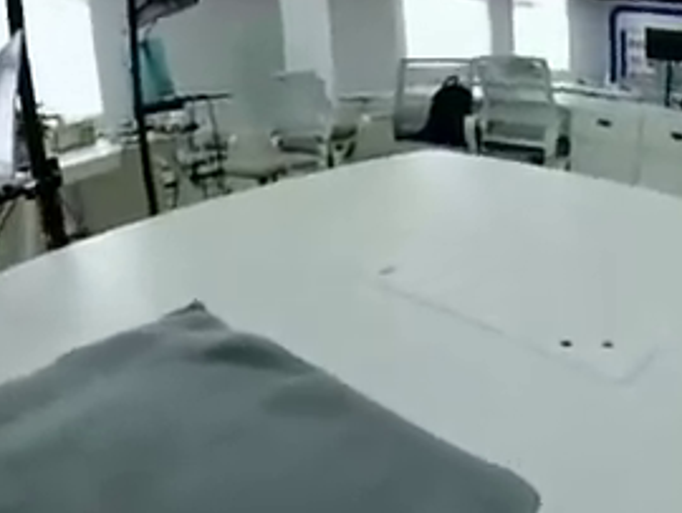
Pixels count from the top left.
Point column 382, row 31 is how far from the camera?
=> approximately 15.0 ft
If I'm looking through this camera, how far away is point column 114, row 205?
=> approximately 7.5 ft
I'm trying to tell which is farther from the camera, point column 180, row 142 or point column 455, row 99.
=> point column 455, row 99
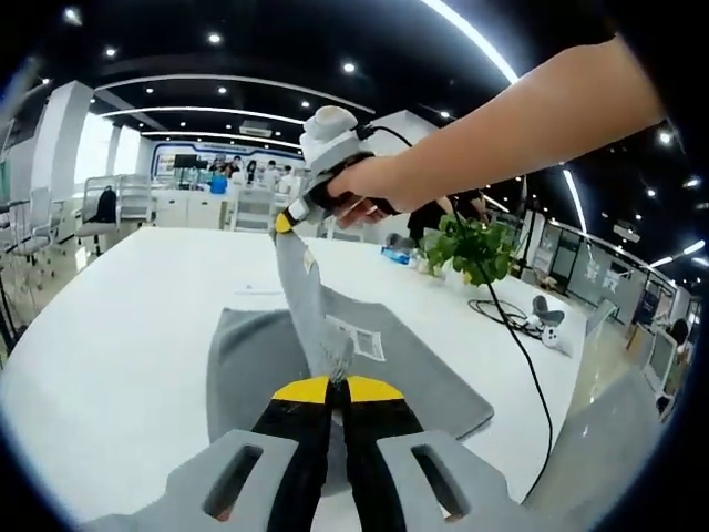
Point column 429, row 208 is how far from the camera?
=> approximately 6.0 ft
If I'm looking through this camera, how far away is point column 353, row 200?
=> approximately 0.9 ft
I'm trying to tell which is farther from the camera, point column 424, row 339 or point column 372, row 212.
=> point column 424, row 339
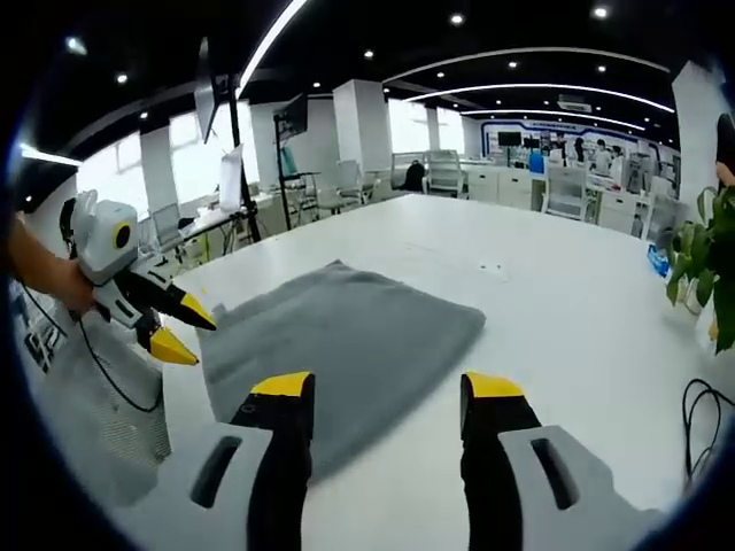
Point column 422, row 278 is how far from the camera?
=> approximately 1.5 ft
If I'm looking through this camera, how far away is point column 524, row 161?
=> approximately 15.1 ft
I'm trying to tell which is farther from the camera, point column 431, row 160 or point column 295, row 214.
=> point column 431, row 160
